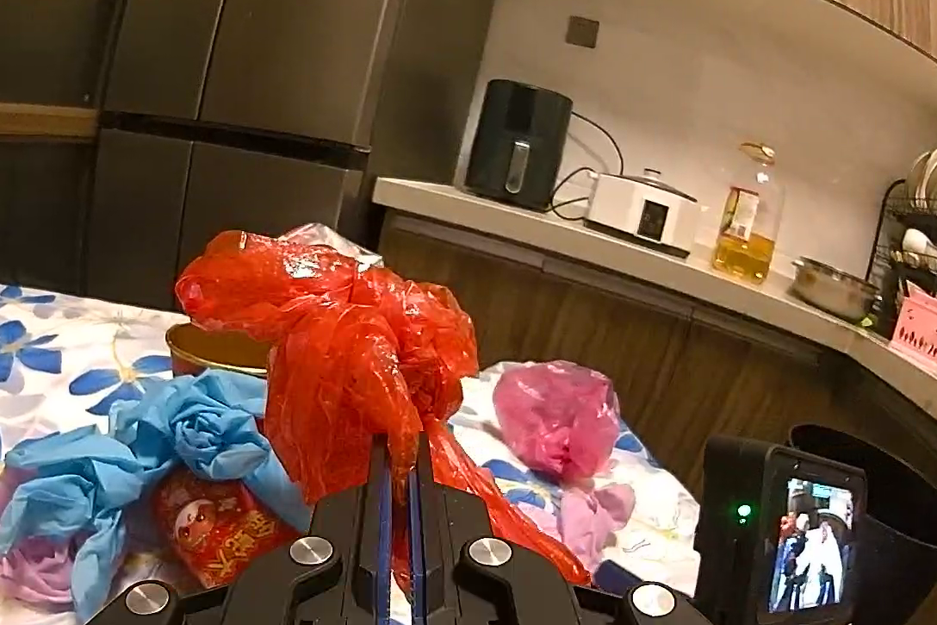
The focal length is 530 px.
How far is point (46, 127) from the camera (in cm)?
95.3
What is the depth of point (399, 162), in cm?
105.5
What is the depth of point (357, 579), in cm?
7.6
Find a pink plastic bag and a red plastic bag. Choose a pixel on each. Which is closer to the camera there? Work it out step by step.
Pink plastic bag: pixel (557, 411), depth ≈ 38.5 cm
Red plastic bag: pixel (370, 353), depth ≈ 12.5 cm
Compare the depths: 12.5 < 38.5
Answer: red plastic bag
